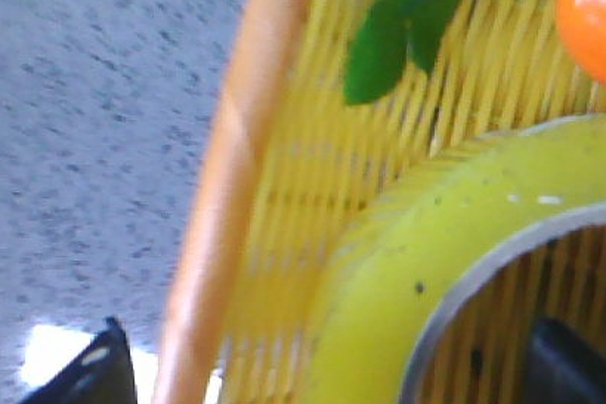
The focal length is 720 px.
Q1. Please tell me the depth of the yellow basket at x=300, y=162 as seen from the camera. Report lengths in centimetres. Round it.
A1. 16

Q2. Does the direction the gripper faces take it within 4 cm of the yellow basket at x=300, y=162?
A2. yes

